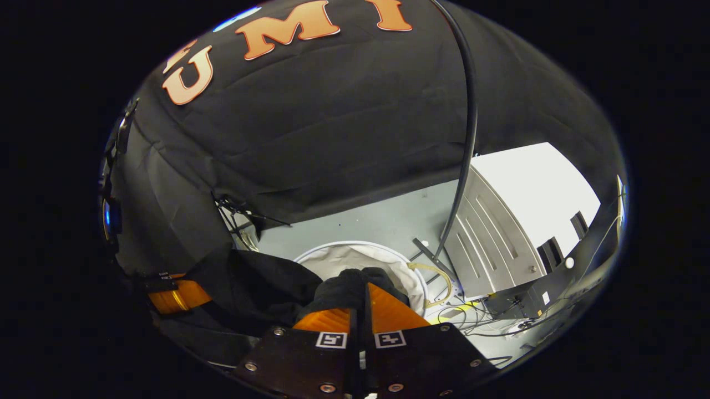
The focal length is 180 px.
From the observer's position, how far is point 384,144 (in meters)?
0.81

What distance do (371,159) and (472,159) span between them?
534mm

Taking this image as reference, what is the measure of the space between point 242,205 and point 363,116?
925 millimetres

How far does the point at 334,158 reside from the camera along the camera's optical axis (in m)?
0.83

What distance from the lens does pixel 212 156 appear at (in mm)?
645

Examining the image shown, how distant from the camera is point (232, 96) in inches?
17.66

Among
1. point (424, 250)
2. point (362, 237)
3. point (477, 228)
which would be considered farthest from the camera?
point (362, 237)

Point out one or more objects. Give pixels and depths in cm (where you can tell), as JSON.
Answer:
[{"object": "hamper", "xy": [366, 261], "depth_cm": 44.7}, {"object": "black garment", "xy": [260, 288]}, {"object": "black cable", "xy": [468, 138]}, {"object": "white ribbed cabinet", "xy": [499, 232], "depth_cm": 36.0}]

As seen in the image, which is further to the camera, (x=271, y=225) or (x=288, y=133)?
(x=271, y=225)

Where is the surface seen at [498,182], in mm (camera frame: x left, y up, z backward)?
(-366, 63, -344)

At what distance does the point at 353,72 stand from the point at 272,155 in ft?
1.84

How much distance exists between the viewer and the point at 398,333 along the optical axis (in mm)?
61

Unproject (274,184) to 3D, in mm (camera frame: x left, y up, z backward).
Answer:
(448, 122, -883)

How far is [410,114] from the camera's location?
69.3 cm

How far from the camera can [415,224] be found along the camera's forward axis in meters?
0.93

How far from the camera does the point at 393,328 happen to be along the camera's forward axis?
0.229 feet

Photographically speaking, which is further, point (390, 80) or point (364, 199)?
point (364, 199)

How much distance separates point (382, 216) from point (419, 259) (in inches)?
13.86
